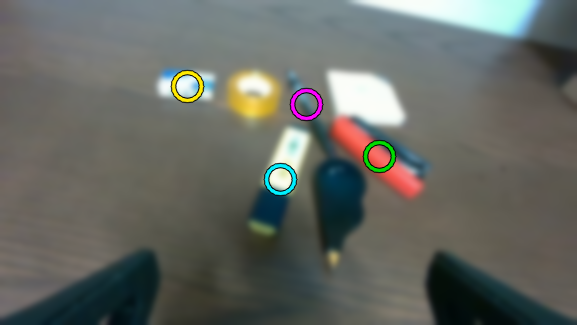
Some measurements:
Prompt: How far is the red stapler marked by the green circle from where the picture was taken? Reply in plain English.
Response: Looks like 27.2cm.

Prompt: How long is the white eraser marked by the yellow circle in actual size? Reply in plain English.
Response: Roughly 5.4cm.

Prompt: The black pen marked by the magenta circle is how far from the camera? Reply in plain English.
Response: 31.6cm.

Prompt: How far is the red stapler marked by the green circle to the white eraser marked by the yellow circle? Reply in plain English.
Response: Somewhere around 20.0cm.

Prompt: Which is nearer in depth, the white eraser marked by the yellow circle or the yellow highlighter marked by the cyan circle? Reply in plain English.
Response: The yellow highlighter is the nearer one.

